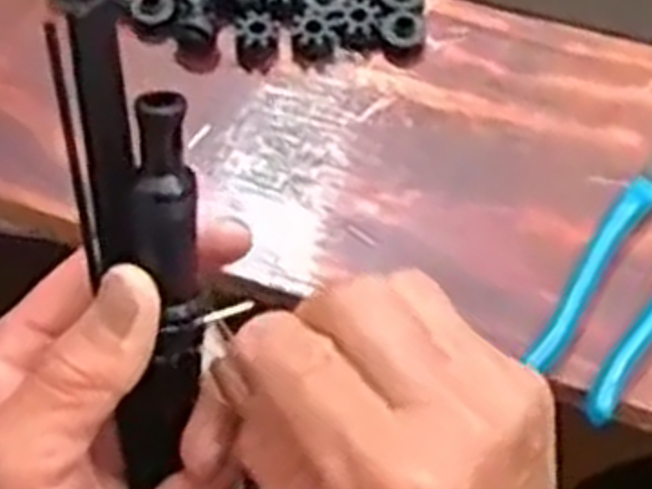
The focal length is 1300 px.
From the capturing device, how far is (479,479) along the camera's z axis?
313mm

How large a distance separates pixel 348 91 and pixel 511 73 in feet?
0.230

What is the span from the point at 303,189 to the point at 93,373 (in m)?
0.202

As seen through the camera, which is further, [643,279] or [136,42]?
[136,42]

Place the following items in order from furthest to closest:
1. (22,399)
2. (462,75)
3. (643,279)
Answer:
(462,75)
(643,279)
(22,399)

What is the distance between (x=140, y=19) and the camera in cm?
56.1

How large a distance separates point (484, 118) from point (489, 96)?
0.037ft

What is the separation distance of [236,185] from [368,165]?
0.056 m

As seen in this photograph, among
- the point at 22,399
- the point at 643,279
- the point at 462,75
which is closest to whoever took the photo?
the point at 22,399

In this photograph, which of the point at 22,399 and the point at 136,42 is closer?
the point at 22,399

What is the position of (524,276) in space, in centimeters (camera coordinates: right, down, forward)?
(7.6, 1.2, 50.3)

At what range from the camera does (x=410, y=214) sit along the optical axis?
523 mm

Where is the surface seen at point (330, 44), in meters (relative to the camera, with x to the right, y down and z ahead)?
(0.002, -0.086, 0.557)

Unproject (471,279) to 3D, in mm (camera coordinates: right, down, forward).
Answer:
(56, 14, 504)

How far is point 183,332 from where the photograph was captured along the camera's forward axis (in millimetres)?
353

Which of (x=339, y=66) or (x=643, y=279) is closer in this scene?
(x=643, y=279)

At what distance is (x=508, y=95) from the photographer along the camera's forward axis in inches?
21.65

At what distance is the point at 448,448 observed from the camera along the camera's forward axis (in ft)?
1.034

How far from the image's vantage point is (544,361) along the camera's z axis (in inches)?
18.69

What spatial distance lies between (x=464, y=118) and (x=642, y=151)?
7.4 centimetres

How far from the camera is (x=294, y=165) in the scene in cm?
53.1

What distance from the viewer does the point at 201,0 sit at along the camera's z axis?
0.555 meters

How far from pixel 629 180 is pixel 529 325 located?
0.077 m
